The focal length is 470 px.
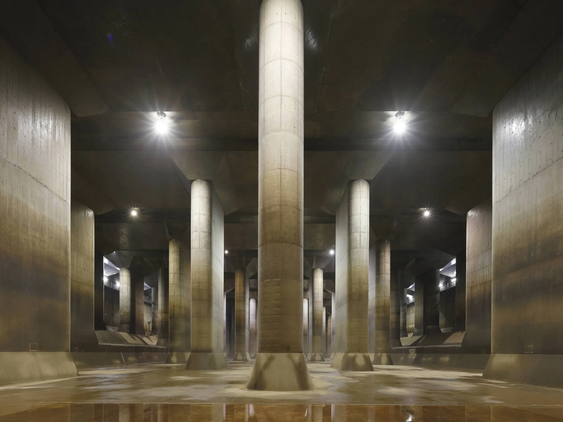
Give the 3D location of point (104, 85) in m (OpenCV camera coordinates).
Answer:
(-6.25, -4.45, 16.58)

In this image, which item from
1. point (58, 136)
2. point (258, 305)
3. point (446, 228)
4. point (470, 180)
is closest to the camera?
point (258, 305)

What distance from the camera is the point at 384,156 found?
22597mm

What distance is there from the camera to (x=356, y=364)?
2168 cm

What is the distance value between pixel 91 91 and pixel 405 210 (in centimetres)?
2198

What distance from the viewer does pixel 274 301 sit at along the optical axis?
35.9ft

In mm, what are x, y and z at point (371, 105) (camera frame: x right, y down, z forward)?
(3414, -4031, 17942)

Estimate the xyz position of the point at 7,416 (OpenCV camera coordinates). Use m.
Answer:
(-3.87, 2.91, 6.61)

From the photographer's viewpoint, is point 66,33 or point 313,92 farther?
point 313,92

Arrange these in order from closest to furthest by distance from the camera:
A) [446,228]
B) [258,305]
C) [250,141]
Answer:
[258,305] → [250,141] → [446,228]

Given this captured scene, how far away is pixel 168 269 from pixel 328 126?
95.7 feet

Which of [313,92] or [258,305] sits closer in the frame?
[258,305]

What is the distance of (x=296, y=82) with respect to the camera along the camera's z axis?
11700 millimetres

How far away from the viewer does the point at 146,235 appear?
3761 cm

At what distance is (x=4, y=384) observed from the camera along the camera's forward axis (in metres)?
11.7

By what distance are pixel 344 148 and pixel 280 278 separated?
11894 millimetres

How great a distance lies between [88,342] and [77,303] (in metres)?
2.71

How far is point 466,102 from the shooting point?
17398 mm

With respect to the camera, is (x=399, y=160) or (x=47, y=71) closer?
(x=47, y=71)

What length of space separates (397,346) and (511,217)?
3071 centimetres

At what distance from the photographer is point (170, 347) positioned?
33.8 metres

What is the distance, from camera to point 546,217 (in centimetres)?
1330

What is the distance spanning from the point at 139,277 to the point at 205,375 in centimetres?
3732
